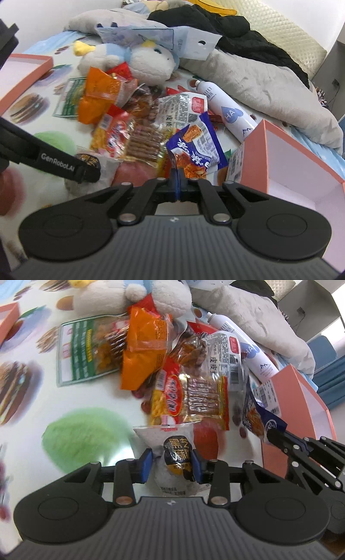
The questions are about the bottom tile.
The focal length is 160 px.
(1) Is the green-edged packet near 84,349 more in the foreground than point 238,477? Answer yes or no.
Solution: No.
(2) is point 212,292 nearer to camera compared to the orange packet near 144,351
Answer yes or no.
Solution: No.
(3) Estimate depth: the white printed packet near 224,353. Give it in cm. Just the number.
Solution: 25.5
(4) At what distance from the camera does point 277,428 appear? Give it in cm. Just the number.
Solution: 16.6
